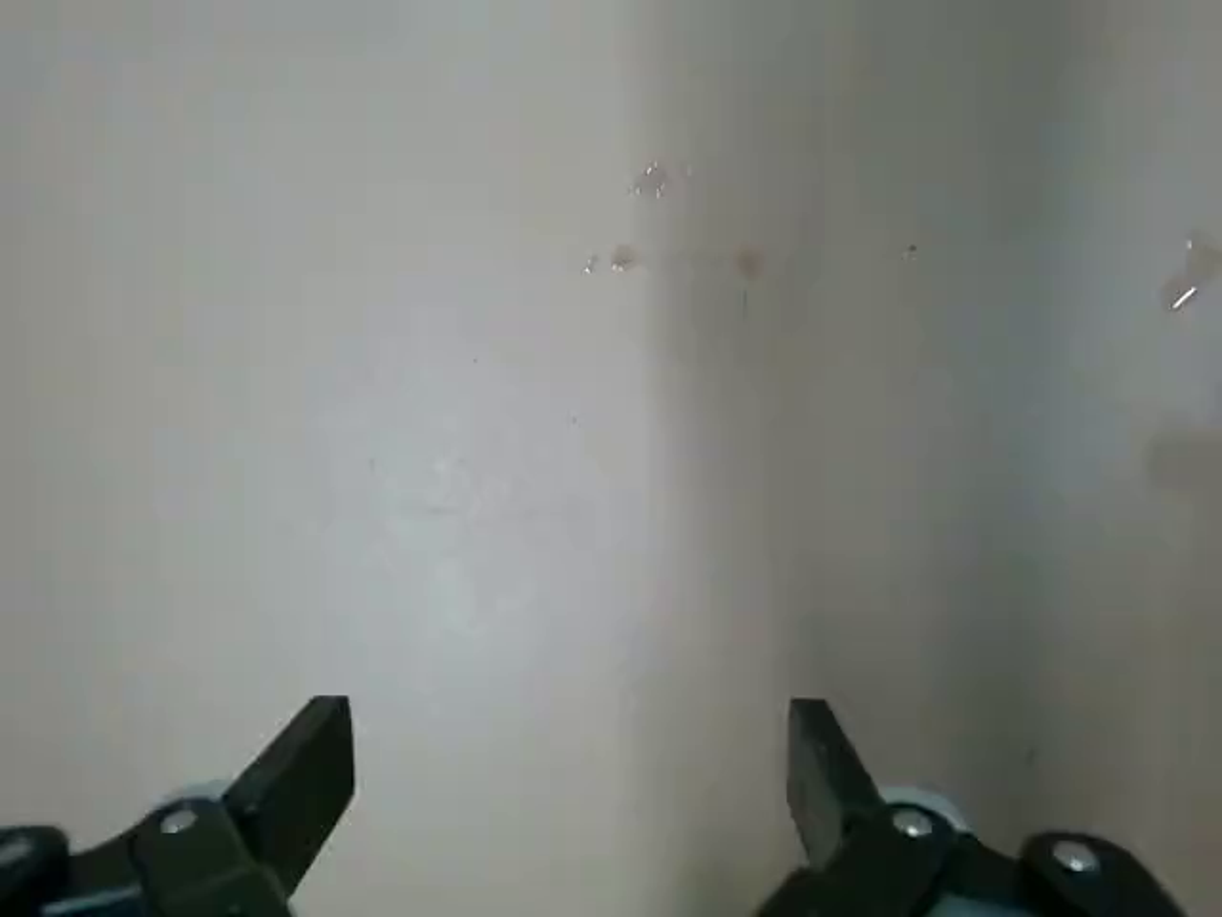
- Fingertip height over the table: 37 cm.
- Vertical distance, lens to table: 51 cm.
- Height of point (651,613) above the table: 0 cm.
